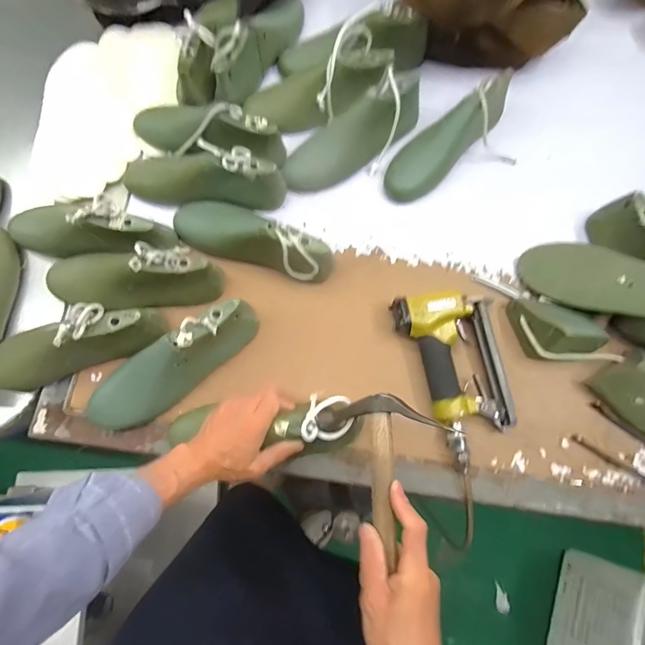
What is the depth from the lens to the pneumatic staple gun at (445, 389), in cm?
51.1
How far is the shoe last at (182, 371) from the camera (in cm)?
50.3
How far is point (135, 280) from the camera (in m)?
0.493
